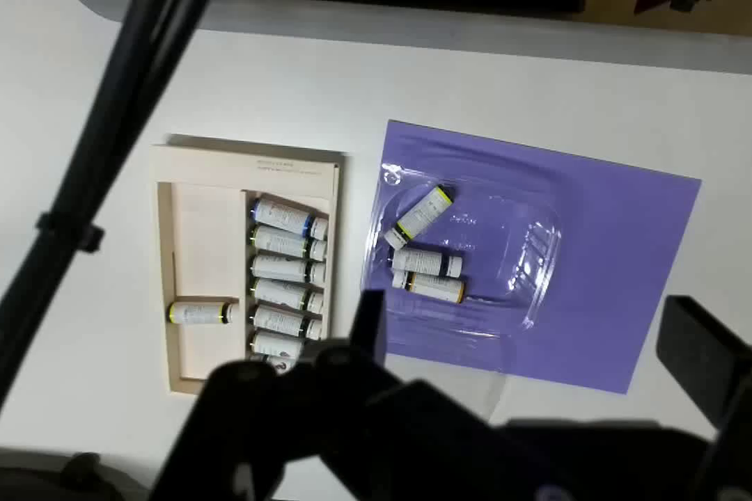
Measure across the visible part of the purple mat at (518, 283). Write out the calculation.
Real size ≈ 25.9 cm
Endpoints: (502, 371), (544, 150)
Apparent size = √((544 - 502)² + (371 - 150)²) = 225 px
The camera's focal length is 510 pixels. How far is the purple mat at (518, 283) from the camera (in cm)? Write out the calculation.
Depth = focal length · real size / apparent size = 510 · 25.9 / 225 = 58.7 cm
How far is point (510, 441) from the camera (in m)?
0.081
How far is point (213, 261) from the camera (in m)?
0.559
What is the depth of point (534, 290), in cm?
57.0
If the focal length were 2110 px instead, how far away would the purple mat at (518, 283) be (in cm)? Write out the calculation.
Depth = focal length · real size / apparent size = 2110 · 25.9 / 225 = 242.9 cm
